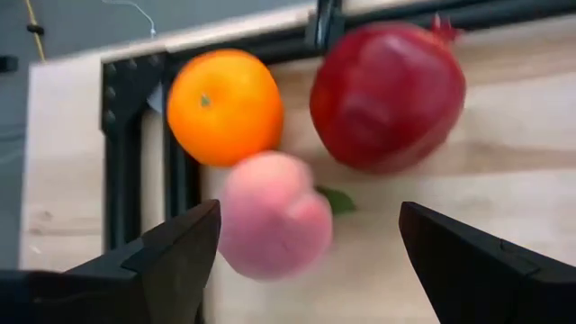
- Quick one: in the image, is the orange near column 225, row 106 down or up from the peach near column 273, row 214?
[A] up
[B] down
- A
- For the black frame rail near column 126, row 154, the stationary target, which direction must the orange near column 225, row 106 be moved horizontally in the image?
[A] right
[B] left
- B
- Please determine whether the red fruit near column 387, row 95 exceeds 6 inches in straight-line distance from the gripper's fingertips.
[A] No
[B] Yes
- A
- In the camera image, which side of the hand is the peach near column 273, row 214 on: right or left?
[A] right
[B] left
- B
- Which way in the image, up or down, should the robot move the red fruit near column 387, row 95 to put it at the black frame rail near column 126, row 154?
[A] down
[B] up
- A
